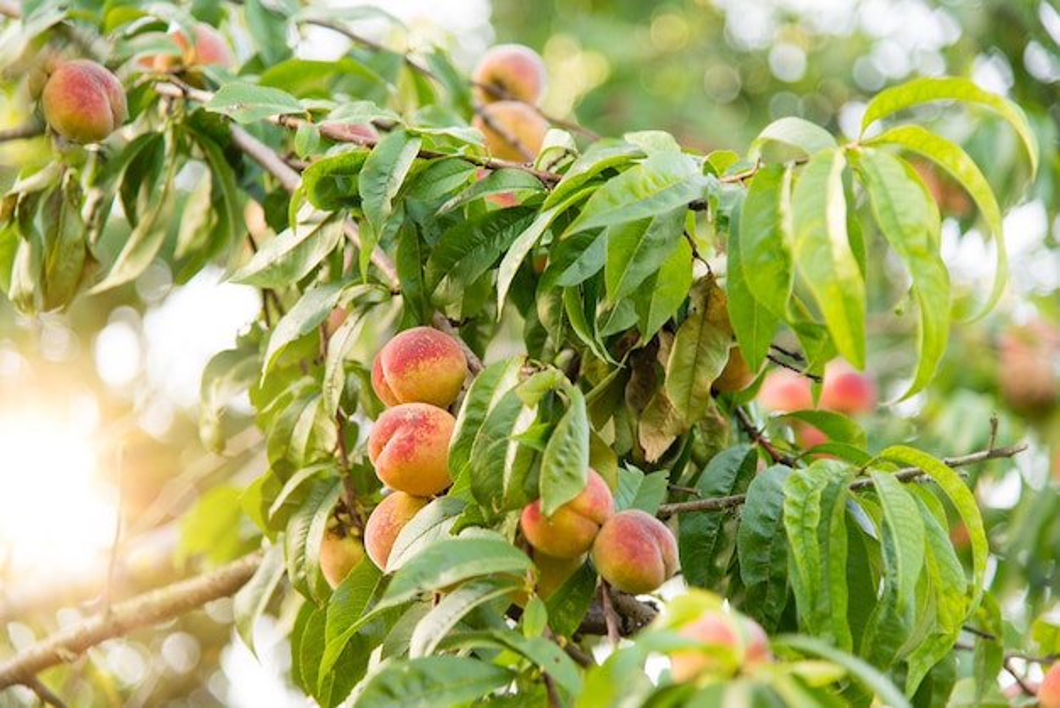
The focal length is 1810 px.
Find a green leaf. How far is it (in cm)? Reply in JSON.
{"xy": [911, 249], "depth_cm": 121.3}
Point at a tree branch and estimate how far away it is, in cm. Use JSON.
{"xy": [857, 483], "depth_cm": 138.8}
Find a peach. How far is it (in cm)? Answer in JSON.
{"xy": [720, 646], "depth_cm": 105.3}
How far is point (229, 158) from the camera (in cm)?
192.8
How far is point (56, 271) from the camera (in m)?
1.818
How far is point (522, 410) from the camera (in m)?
1.330
